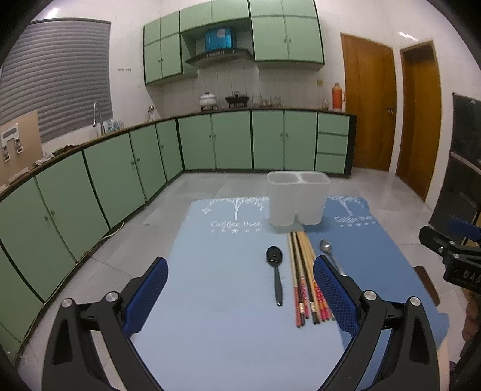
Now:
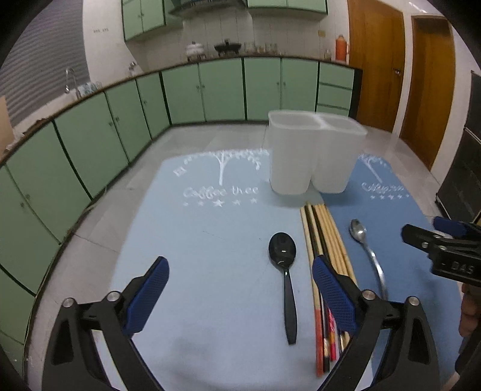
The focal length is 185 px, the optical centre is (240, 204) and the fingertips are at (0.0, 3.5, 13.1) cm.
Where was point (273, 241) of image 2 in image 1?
[268, 251]
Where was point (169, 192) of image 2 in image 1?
[200, 223]
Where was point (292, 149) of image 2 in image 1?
[281, 197]
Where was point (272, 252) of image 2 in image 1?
[268, 256]
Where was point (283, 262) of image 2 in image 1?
[275, 261]
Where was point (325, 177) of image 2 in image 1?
[304, 214]
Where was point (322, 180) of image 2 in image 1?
[302, 216]
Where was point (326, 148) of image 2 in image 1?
[303, 195]
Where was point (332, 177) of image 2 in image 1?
[309, 214]
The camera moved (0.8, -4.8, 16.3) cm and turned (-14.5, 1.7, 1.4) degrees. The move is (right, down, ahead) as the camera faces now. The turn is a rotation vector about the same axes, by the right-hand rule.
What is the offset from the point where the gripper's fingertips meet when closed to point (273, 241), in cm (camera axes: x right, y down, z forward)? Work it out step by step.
In image 1: (268, 251)
Lens distortion: small
With the camera's turn undone = (268, 251) rotated by (14.5, -1.7, -1.4) degrees = (262, 203)
Parallax in y = 203 - 241 = -38 px
Pixels from centre = 203 - 204 = -1 px
Depth = (focal length × move down - pixels from centre × move ahead) / parallax = (185 × (-4.8) - (-1) × 16.3) / (-38) = (-888 - (-16.3)) / (-38) = -871.7 / (-38) = 22.9 cm
Right of the camera ≈ 4.2 cm
Down from the camera ≈ 4.7 cm
Offset = (right, down, depth) - fingertips = (4.2, 4.7, 22.9) - (0.0, 3.5, 13.1) = (4.2, 1.2, 9.8) cm
Between the fingers? no
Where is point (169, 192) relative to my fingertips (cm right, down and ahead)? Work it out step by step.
In image 1: (200, 223)
Lens distortion: too large to triangulate
Depth ≈ 32.3 cm
Right of the camera ≈ -13.1 cm
Down from the camera ≈ -2.1 cm
Offset = (right, down, depth) - fingertips = (-13.1, -2.1, 32.3) - (0.0, 3.5, 13.1) = (-13.1, -5.6, 19.2) cm
Between the fingers? no
